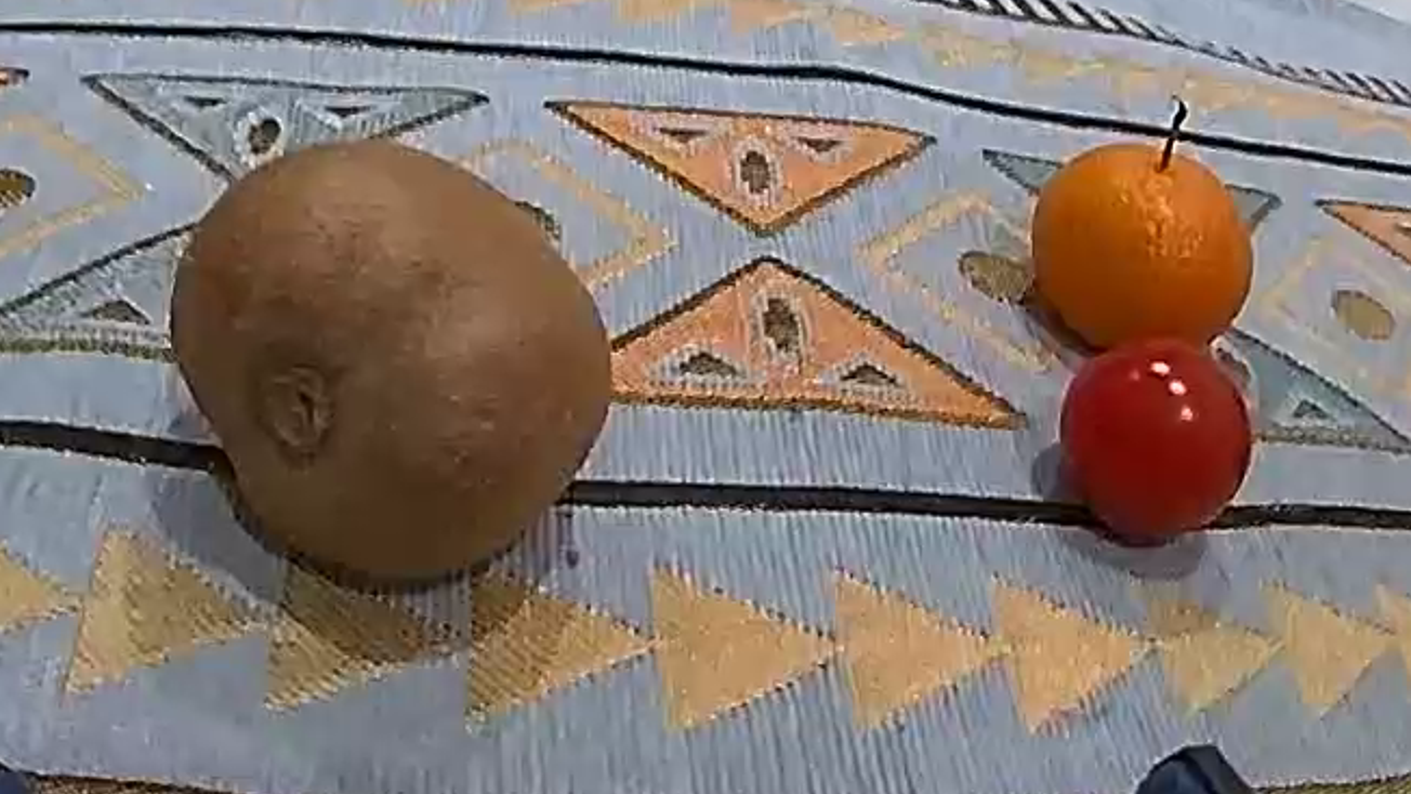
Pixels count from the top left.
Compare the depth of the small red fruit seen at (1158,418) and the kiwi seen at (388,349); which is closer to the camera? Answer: the kiwi
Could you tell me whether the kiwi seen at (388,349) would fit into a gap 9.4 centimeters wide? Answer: yes
